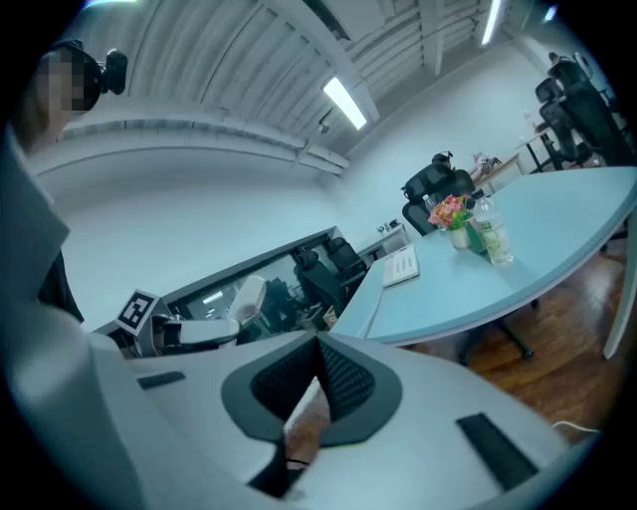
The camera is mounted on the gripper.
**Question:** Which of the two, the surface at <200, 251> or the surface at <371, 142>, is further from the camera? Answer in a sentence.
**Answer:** The surface at <371, 142> is farther.

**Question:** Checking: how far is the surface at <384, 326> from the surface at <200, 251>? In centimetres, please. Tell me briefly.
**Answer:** ~151.5 cm

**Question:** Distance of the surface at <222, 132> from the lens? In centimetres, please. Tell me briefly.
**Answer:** About 114.0 cm from the camera.

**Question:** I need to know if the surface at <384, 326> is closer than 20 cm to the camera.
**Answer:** No.

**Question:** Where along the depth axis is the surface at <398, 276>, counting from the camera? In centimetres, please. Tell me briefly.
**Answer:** Roughly 56.4 cm from the viewpoint.

